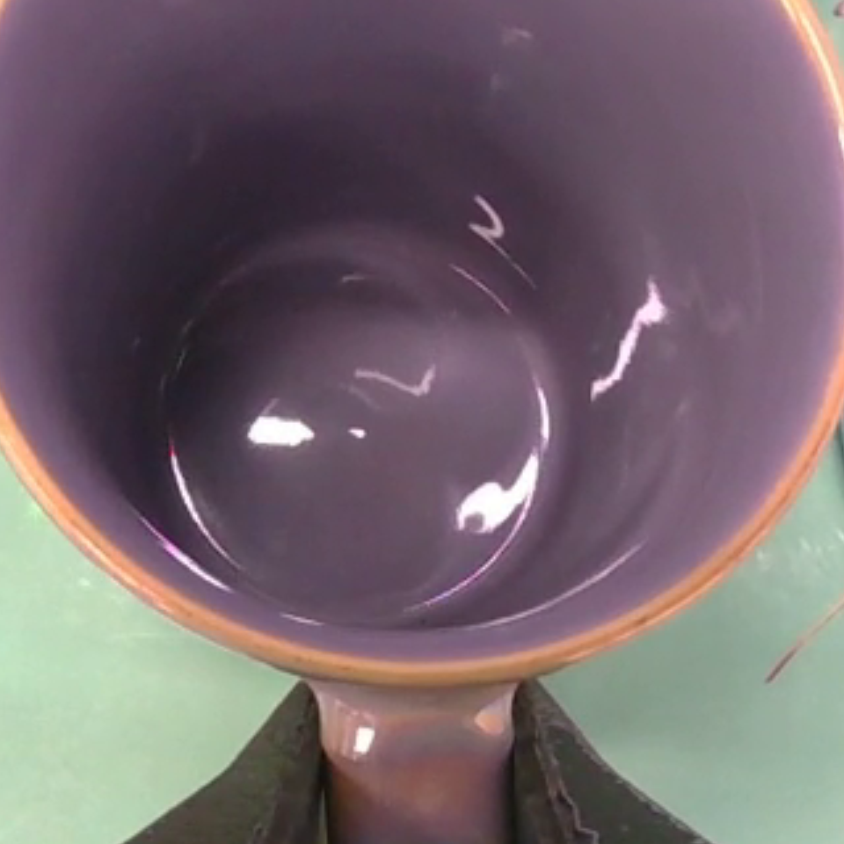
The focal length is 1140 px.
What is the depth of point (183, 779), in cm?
20.8
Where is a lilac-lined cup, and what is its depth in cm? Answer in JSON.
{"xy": [402, 209], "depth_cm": 15.4}
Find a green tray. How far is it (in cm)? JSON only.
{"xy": [6, 713], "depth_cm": 20.5}
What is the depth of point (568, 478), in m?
0.161
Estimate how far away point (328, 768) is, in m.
0.116
